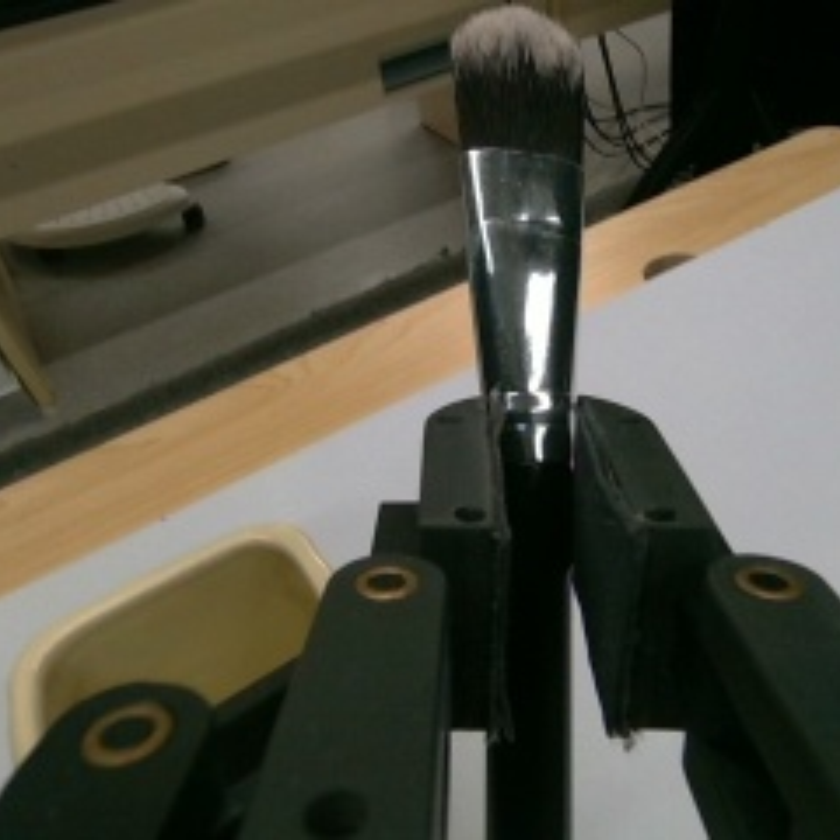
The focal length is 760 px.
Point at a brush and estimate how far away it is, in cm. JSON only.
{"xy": [512, 54], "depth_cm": 9.4}
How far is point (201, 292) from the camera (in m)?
1.620
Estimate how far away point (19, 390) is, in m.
1.354
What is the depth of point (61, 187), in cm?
120.5
